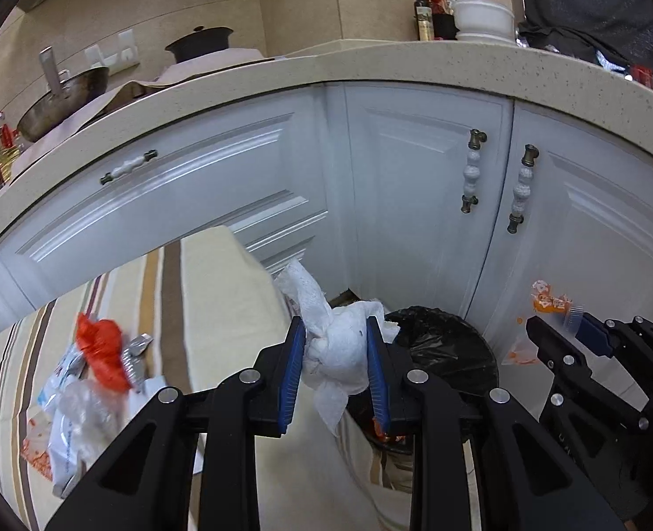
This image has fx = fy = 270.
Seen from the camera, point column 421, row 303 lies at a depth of 57.5 centimetres.
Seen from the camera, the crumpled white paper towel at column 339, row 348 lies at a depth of 11.0 centimetres.
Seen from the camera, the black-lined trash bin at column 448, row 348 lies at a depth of 47.3 centimetres.
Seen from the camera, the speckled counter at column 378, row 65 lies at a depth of 32.8 centimetres.
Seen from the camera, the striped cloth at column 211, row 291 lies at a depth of 26.6 centimetres.
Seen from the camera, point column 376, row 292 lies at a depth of 74.4 centimetres.
